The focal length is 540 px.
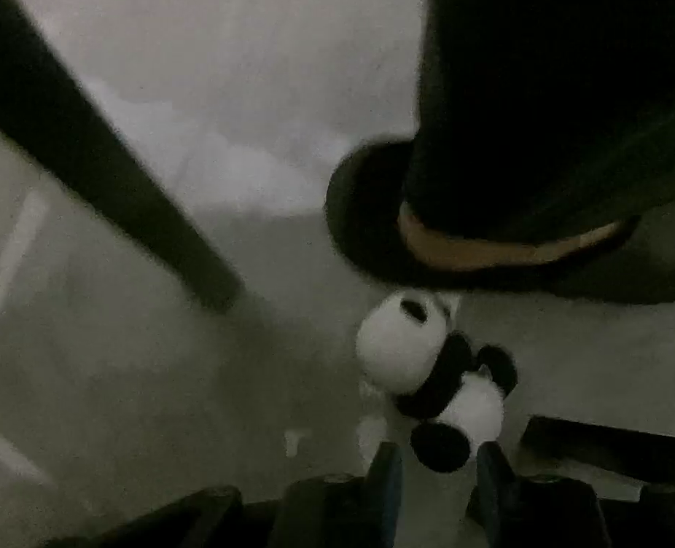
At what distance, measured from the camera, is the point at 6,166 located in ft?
1.263

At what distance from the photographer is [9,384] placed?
1.171 ft

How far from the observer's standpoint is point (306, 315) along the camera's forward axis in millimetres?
363

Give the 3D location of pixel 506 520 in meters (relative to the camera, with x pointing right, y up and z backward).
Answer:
(0.029, -0.043, -0.085)

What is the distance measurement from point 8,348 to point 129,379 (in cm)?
11.2

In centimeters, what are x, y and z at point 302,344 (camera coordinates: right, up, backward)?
(-2.4, -4.6, -35.9)

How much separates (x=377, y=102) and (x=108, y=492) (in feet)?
1.128

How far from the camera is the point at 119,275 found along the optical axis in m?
0.373

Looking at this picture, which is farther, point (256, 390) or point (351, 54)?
point (351, 54)

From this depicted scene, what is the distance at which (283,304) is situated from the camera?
0.365m

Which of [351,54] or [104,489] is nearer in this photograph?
[104,489]

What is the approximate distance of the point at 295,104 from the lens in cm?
39.4

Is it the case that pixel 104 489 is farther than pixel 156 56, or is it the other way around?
pixel 156 56

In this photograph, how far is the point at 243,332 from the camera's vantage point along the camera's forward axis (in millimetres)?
360

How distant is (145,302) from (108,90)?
0.176 meters

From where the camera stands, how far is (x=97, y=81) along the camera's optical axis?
397 mm

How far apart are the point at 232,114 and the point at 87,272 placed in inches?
6.15
